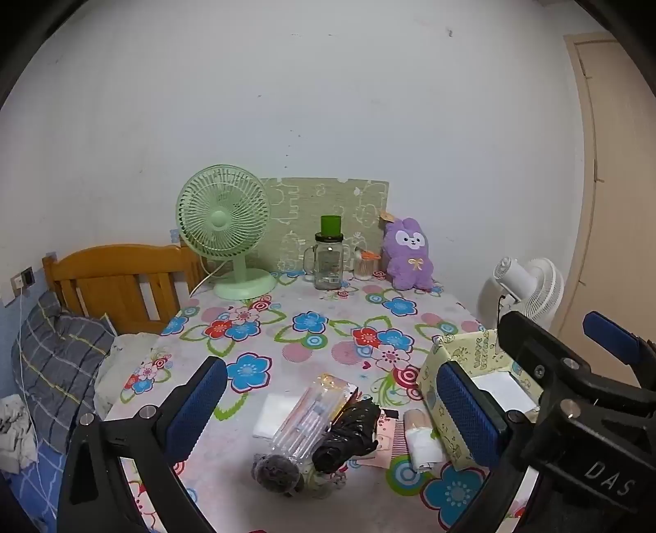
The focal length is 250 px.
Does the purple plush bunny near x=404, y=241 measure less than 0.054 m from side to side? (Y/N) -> N
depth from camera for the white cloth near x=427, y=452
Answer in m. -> 0.229
